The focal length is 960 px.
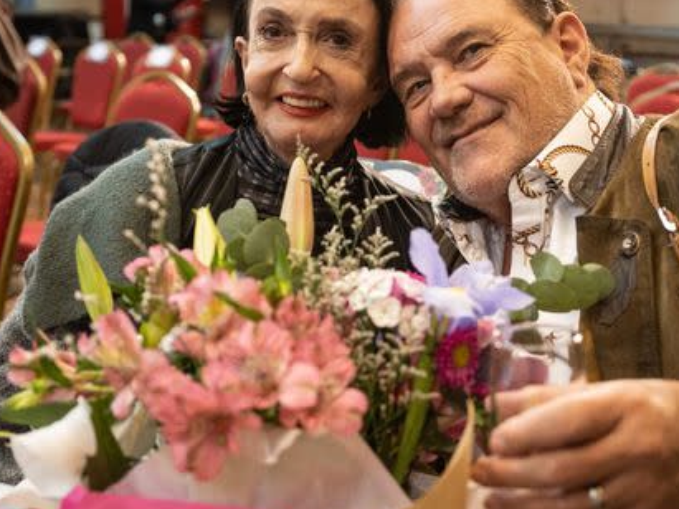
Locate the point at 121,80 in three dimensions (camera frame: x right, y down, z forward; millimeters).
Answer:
(-1413, -1135, 6301)

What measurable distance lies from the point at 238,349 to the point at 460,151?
2.21 ft

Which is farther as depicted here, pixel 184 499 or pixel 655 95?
pixel 655 95

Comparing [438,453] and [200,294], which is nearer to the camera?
[200,294]

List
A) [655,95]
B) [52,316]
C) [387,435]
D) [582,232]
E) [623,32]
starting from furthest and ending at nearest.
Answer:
[623,32] → [655,95] → [52,316] → [582,232] → [387,435]

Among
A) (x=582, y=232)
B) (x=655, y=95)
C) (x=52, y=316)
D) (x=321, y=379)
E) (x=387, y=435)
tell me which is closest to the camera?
(x=321, y=379)

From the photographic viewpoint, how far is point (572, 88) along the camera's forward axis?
4.15ft

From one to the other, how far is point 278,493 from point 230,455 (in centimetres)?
4

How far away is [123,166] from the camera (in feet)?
4.61

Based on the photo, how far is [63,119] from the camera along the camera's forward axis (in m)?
9.66

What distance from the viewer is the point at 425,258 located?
2.36 feet

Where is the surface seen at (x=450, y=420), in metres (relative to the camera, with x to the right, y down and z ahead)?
(0.08, 0.13, 0.73)

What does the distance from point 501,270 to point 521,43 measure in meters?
0.31

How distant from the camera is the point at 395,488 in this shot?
0.67 metres

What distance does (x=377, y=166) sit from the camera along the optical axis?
5.88 ft

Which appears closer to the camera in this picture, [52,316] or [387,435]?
[387,435]

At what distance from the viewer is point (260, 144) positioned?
1564 millimetres

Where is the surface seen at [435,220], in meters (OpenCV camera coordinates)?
(0.15, -0.05, 1.50)

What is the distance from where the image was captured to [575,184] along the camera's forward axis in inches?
46.0

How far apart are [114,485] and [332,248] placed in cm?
23

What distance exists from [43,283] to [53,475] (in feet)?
1.95

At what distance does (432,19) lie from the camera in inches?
48.9

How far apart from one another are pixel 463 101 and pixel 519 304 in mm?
576
